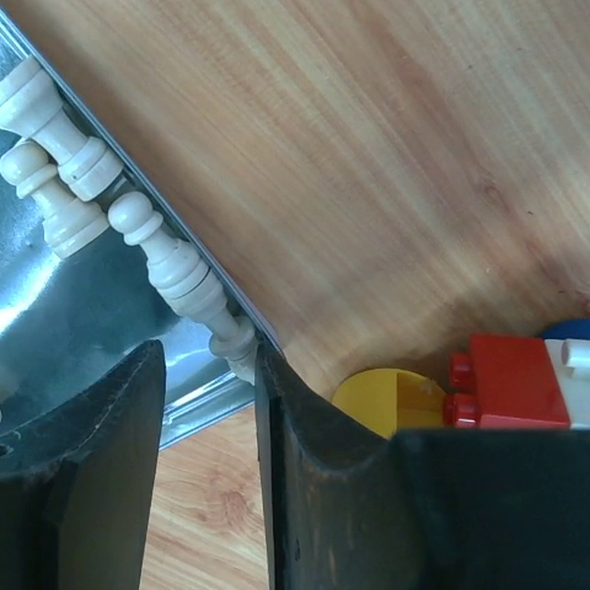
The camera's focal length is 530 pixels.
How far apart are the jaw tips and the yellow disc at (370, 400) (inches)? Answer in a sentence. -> The separation between the fingertips and the yellow disc at (370, 400) measures 2.0 in.
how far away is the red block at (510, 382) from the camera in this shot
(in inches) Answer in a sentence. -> The estimated depth of the red block at (510, 382) from the camera is 5.3 in.
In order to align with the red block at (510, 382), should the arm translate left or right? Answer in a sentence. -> To grasp the red block at (510, 382), the jaws have to slide right.
